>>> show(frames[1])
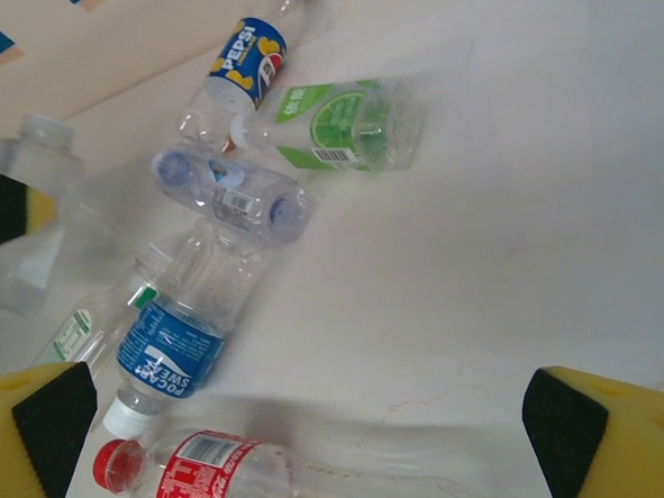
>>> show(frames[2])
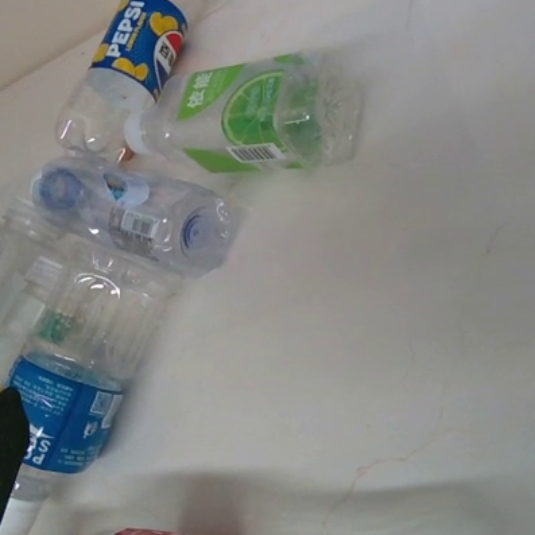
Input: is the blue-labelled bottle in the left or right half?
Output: Left.
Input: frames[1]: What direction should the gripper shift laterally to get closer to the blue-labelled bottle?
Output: Left.
